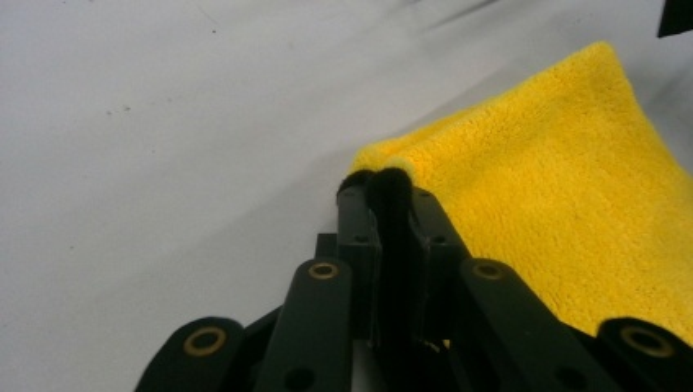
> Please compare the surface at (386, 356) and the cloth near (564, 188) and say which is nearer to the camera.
the surface at (386, 356)
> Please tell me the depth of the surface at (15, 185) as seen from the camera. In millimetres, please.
112 millimetres
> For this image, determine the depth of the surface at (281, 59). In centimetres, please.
15.8 centimetres
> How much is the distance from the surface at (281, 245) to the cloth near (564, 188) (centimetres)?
11.1 centimetres
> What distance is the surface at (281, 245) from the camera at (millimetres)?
119 millimetres
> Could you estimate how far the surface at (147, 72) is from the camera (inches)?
5.6 inches
